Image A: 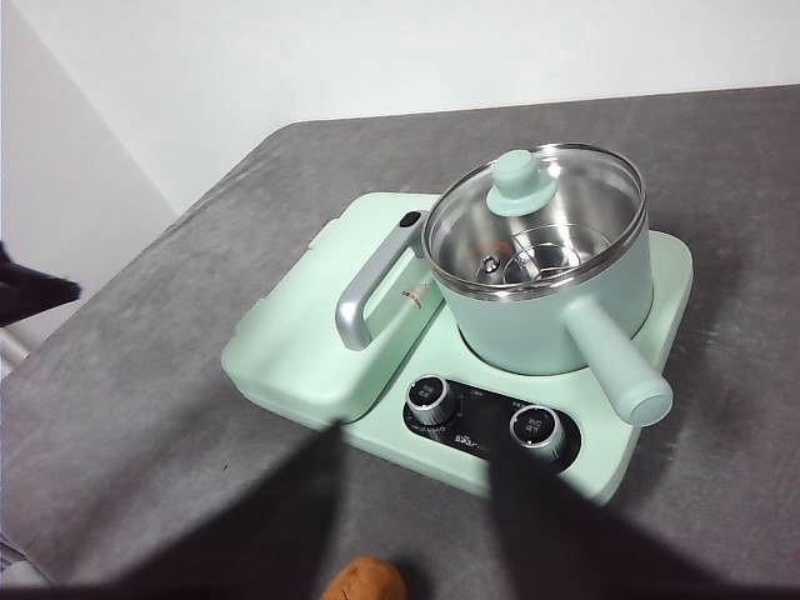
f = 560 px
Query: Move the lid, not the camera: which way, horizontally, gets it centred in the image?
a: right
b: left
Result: b
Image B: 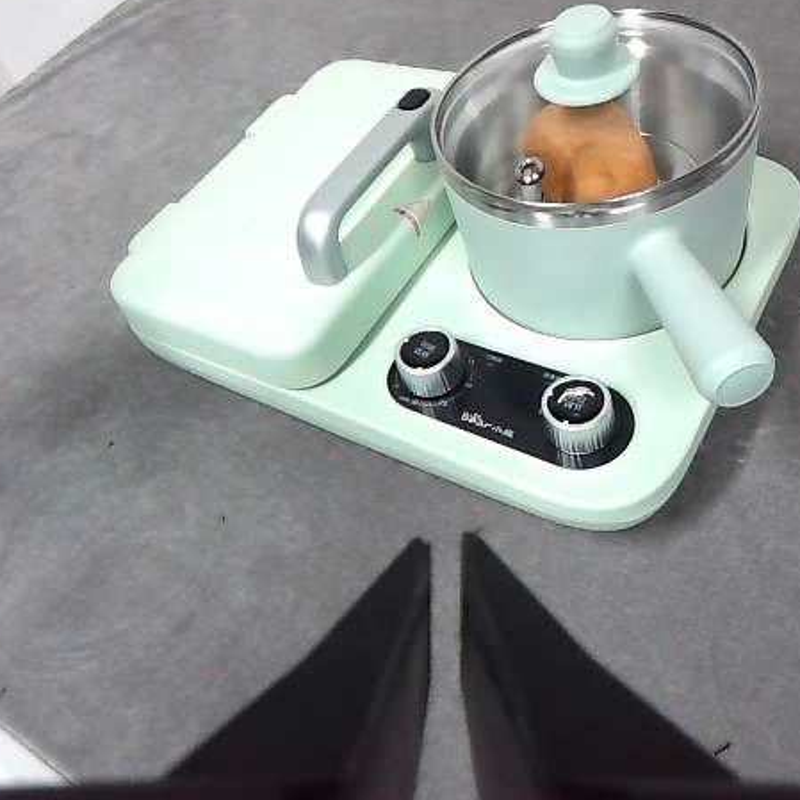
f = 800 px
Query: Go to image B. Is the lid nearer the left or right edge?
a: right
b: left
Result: a
